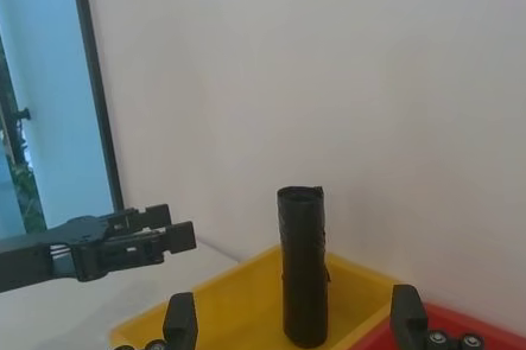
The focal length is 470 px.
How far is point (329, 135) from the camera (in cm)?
48.1
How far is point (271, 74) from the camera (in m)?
0.519
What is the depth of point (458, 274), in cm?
41.5
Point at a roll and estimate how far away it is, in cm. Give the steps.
Location: (303, 267)
Edge pixels: (300, 187), (308, 348)
Size in the image = √((308 − 300)² + (348 − 187)²) = 161 px
True size ≈ 16.2 cm
Distance = focal length × true size / size in the image = 470 × 16.2 / 161 = 47.3 cm
